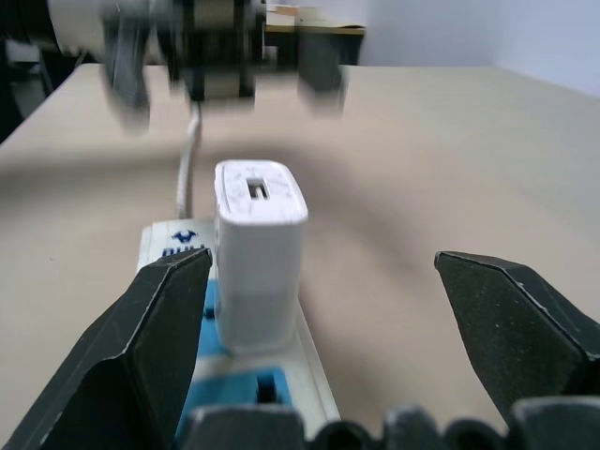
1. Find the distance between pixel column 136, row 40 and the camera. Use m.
~0.168m
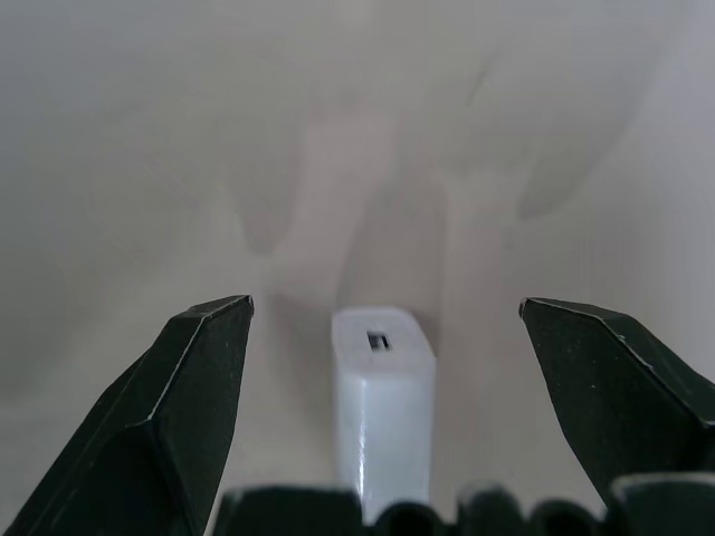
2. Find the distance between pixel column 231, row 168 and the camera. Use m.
~0.108m
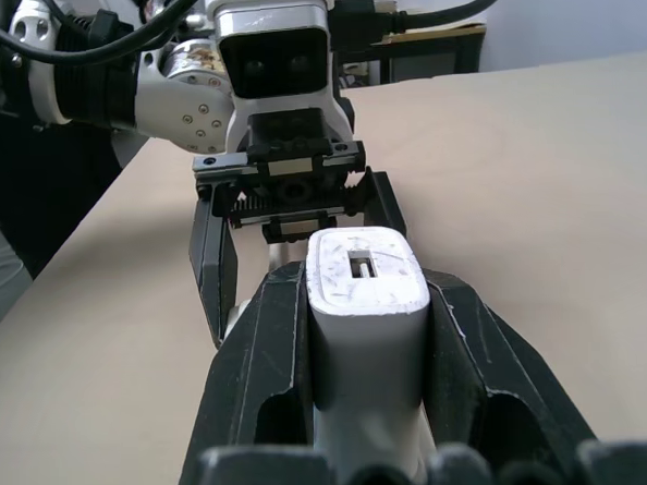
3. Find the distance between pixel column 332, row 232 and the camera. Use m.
~0.098m
